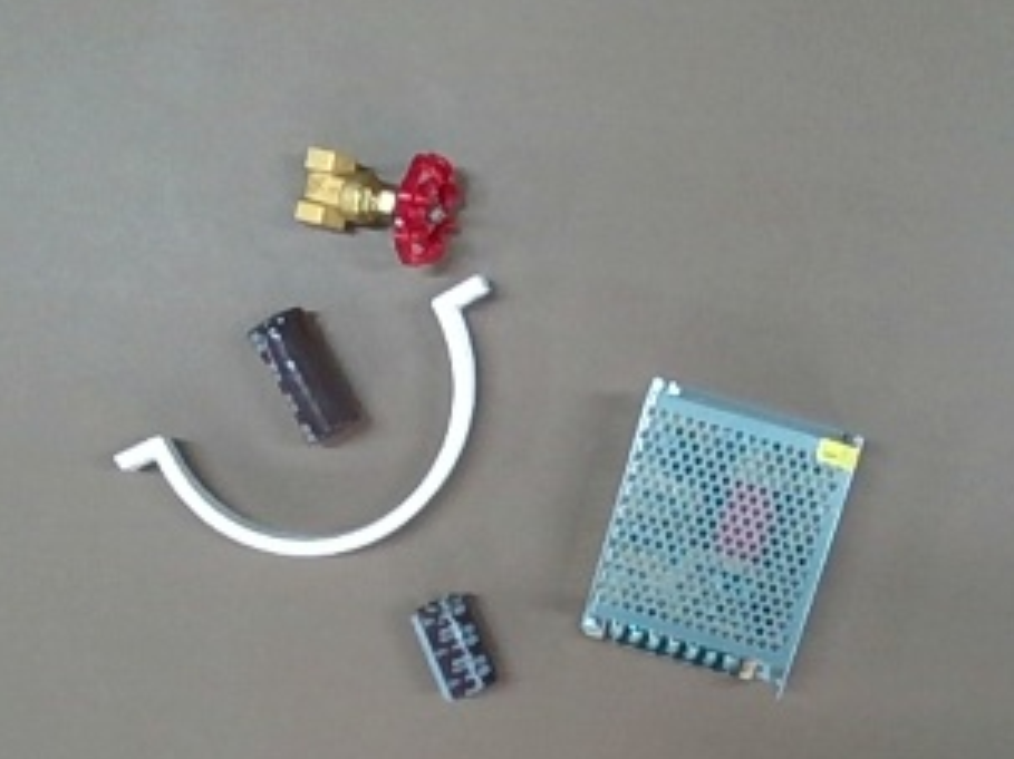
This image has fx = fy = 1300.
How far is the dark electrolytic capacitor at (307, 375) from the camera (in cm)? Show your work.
Physical size ≈ 6.4 cm
Endpoints: (273, 315), (341, 434)
Size in the image = √((341 − 273)² + (434 − 315)²) = 137 px
Depth = focal length × physical size / size in the image = 1300 × 6.4 / 137 = 60.7 cm
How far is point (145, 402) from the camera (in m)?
0.645
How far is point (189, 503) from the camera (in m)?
0.631
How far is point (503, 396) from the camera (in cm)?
63.7
